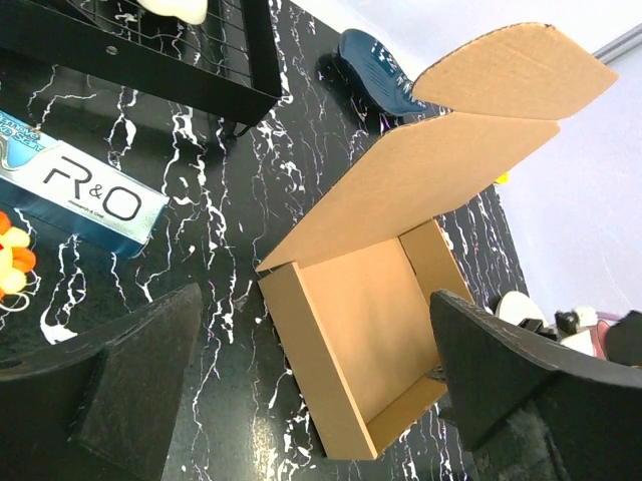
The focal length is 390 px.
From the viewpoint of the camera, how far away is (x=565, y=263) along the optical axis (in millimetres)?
795

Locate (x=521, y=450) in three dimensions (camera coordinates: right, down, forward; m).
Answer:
(0.044, 0.045, 0.085)

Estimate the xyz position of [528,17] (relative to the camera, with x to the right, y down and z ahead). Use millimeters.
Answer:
(374, -413, 704)

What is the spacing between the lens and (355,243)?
1.429 feet

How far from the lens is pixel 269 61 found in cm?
41.7

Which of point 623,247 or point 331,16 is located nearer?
point 331,16

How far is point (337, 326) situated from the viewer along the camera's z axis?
429 mm

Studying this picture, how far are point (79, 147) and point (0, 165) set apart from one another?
80mm

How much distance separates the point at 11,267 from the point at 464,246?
24.56 inches

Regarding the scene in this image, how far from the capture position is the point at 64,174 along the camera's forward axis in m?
0.27

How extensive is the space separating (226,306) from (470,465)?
0.38 m

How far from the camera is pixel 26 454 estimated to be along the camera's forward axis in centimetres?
6.2

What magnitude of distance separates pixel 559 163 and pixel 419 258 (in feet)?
1.66

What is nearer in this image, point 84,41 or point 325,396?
point 84,41

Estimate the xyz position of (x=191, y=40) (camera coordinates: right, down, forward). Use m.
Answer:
(-0.150, -0.233, 0.442)

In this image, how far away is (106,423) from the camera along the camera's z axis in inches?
3.27

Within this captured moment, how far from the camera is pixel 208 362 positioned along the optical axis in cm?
32.7

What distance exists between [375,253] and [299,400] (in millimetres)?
220

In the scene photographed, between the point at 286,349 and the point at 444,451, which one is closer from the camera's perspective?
the point at 286,349

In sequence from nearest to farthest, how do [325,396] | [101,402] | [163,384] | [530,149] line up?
1. [101,402]
2. [163,384]
3. [325,396]
4. [530,149]

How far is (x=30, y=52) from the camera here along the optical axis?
0.961 ft

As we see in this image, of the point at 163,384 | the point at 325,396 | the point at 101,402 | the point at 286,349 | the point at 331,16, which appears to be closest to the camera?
the point at 101,402

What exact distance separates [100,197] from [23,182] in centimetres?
4.5
